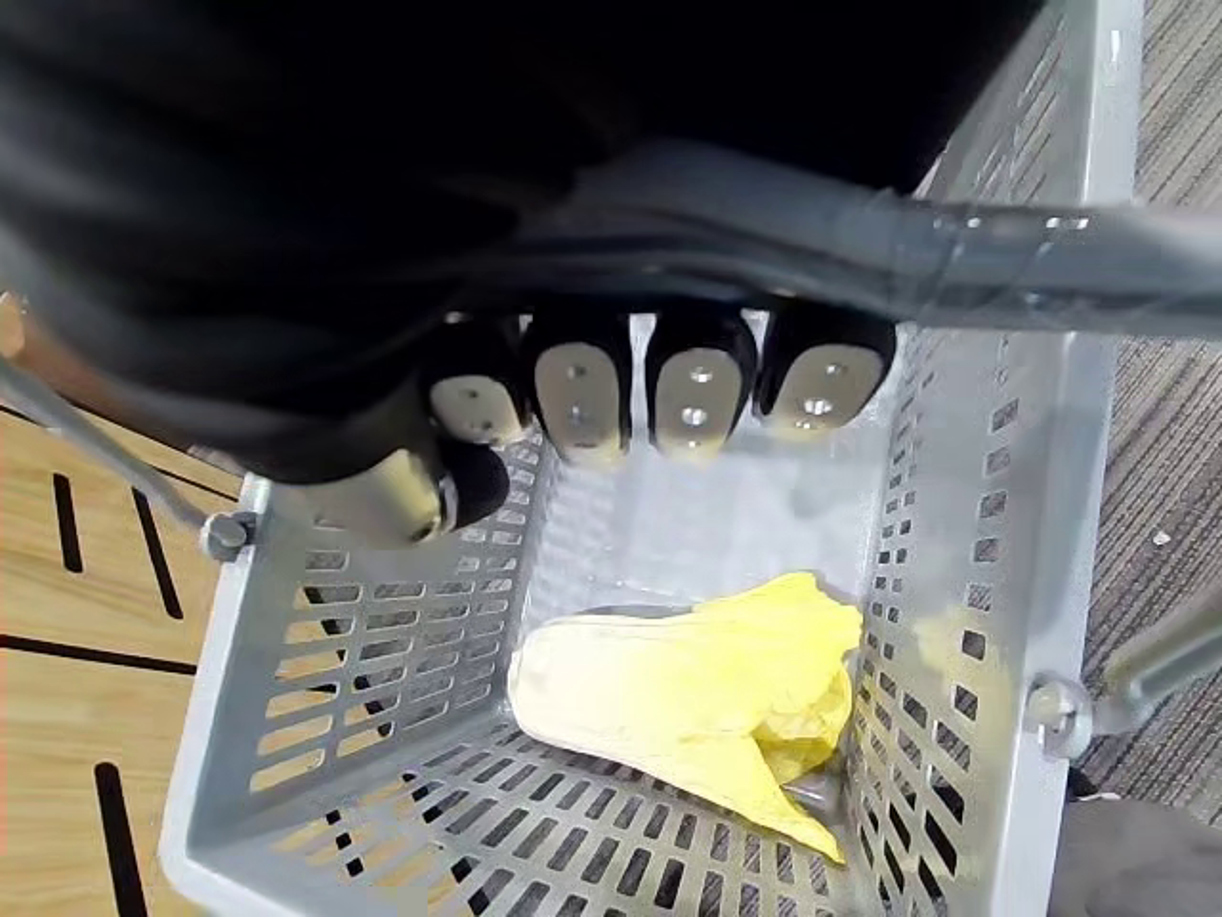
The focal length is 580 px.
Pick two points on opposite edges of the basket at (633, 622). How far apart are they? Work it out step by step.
Actual size ~ 25.1 cm
Edge pixels: (212, 622), (1085, 622)
Size in the image = 1085 - 212 = 873 px
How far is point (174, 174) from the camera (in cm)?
4.4
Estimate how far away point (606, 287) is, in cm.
6.8
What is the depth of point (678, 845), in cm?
24.5
